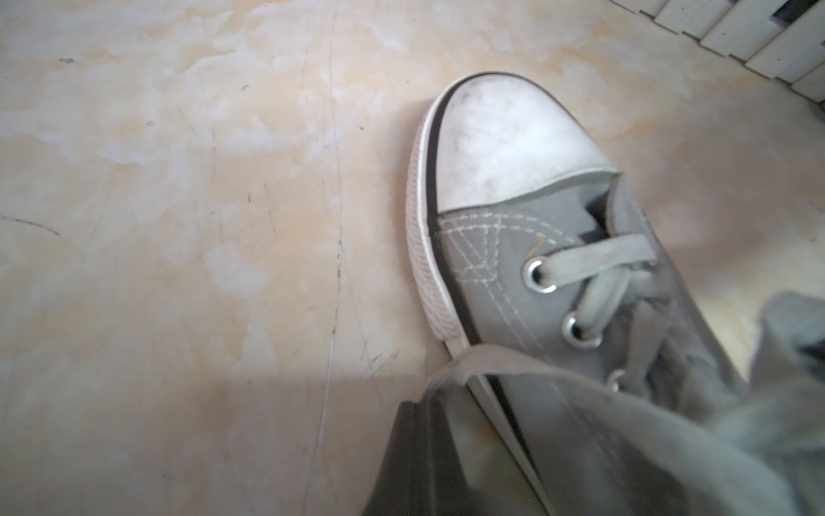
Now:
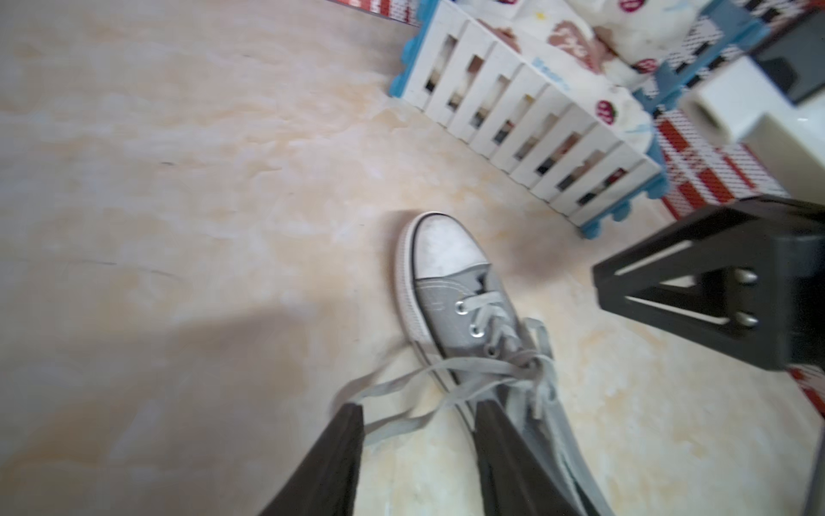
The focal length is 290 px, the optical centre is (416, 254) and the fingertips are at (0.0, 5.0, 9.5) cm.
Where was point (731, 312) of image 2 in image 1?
out of view
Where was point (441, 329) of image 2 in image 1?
[486, 321]
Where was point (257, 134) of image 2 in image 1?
[203, 5]
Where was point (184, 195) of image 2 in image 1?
[83, 104]
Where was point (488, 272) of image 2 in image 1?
[614, 192]
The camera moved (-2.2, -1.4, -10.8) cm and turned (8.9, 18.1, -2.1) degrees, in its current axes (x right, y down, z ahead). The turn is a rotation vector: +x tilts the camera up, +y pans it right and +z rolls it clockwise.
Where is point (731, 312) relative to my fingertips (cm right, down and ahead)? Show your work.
Match in image 1: out of view, so can't triangulate
Depth ≈ 16.2 cm
Right of the camera ≈ 17.7 cm
Down from the camera ≈ 3.0 cm
Offset = (right, down, depth) - fingertips = (17.7, 3.0, 16.2) - (0.0, 5.0, 9.5) = (17.7, -2.0, 6.7) cm
Between the fingers? no
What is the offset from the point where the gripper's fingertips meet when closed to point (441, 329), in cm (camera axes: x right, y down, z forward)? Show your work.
Match in image 1: (486, 321)
Lens distortion: small
Without the rotation = (486, 321) rotated by (-8.9, -18.1, 2.1) degrees = (391, 370)
Parallax in x = 391 - 441 = -50 px
Pixels from centre = 391 - 416 = -25 px
Depth = (focal length · move right - pixels from centre · move ahead) / parallax = (290 · (-2.2) - (-25) · (-10.8)) / (-50) = (-638 - 270) / (-50) = -908 / (-50) = 18.2 cm
Right of the camera ≈ 1.6 cm
Down from the camera ≈ 4.4 cm
Offset = (right, down, depth) - fingertips = (1.6, 4.4, 18.2) - (0.0, 5.0, 9.5) = (1.6, -0.6, 8.7) cm
Between the fingers? no
